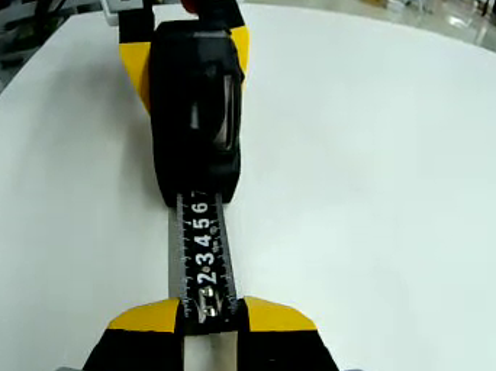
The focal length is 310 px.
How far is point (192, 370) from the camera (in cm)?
10.4
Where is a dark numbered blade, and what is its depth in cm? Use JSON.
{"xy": [206, 293], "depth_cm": 11.3}
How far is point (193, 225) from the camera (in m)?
0.149
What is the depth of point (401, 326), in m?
0.116
